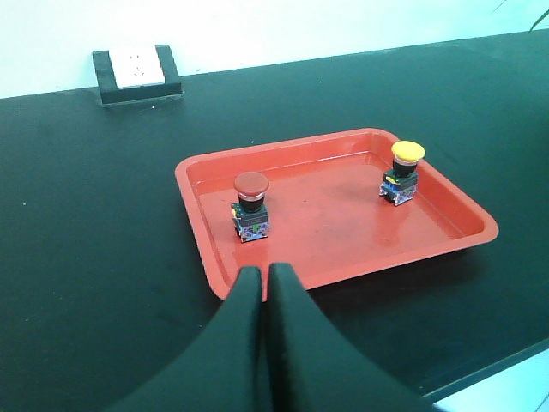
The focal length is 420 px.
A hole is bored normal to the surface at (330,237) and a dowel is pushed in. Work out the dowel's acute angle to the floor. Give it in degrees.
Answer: 90°
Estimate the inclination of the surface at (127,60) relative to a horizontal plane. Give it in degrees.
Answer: 30°
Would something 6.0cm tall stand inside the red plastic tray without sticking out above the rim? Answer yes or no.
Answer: no
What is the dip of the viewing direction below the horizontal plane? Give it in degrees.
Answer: 39°
